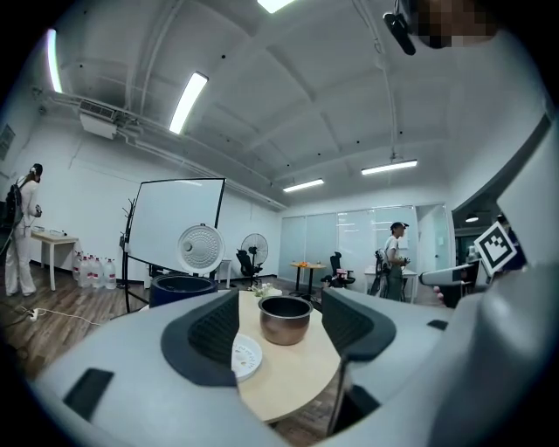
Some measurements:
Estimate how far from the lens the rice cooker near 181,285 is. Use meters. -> 0.49
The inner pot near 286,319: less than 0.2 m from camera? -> No
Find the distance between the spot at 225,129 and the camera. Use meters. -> 2.63
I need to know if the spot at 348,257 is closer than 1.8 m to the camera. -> No
